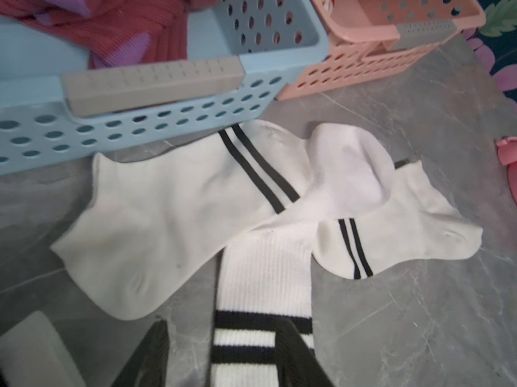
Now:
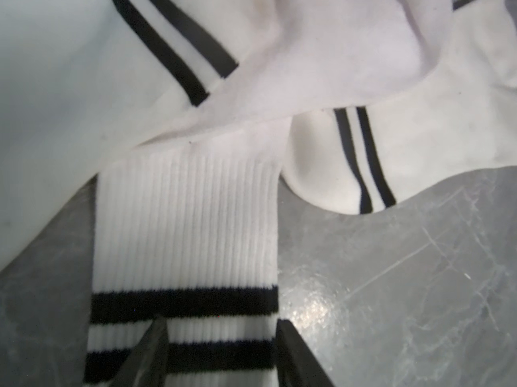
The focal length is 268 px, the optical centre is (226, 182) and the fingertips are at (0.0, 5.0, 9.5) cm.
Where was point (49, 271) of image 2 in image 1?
[193, 297]
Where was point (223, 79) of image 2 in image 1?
[292, 203]
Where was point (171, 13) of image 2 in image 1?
[264, 165]
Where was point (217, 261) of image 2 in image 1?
[280, 299]
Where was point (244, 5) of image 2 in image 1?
[296, 163]
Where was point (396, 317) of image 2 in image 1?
[377, 346]
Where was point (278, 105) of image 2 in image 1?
[313, 216]
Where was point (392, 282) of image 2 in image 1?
[373, 323]
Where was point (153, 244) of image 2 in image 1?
[247, 286]
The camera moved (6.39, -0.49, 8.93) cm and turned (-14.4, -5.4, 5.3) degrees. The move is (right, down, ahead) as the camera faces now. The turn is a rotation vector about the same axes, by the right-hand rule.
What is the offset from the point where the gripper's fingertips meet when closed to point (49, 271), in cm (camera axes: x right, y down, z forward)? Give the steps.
In image 1: (193, 297)
Lens distortion: small
Without the rotation = (193, 297) rotated by (14.4, 5.4, -5.3) degrees = (227, 224)
Shift in x = 227 - 49 = 178 px
Pixels from centre = 227 - 226 = 1 px
Depth = (focal length * move right - pixels from centre * move ahead) / shift = (268 * 6.39 - 1 * 8.93) / 178 = (1712.52 - 8.93) / 178 = 1703.59 / 178 = 9.6 cm
Right of the camera ~ -6.3 cm
Down from the camera ~ 3.0 cm
From the fingertips = (right, down, depth) - fingertips = (-6.3, 3.0, 9.6) - (0.0, 5.0, 9.5) = (-6.3, -2.0, 0.1) cm
Is that point where the fingertips would close? no
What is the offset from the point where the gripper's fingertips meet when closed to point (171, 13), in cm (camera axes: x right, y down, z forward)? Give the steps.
In image 1: (264, 165)
Lens distortion: small
Without the rotation = (264, 165) rotated by (14.4, 5.4, -5.3) degrees = (288, 89)
Shift in x = 288 - 171 = 117 px
Pixels from centre = 288 - 226 = 62 px
Depth = (focal length * move right - pixels from centre * move ahead) / shift = (268 * 6.39 - 62 * 8.93) / 117 = (1712.52 - 553.66) / 117 = 1158.86 / 117 = 9.9 cm
Right of the camera ~ -2.0 cm
Down from the camera ~ -5.9 cm
From the fingertips = (right, down, depth) - fingertips = (-2.0, -5.9, 9.9) - (0.0, 5.0, 9.5) = (-2.0, -10.9, 0.4) cm
Is that point where the fingertips would close? no
